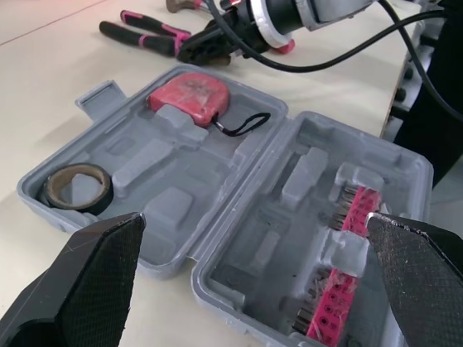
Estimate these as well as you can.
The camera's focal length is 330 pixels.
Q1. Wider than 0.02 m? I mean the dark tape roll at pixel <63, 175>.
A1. yep

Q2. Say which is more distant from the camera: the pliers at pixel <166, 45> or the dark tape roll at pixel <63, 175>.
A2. the pliers

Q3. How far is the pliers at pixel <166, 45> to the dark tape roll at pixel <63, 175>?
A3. 20.2 cm

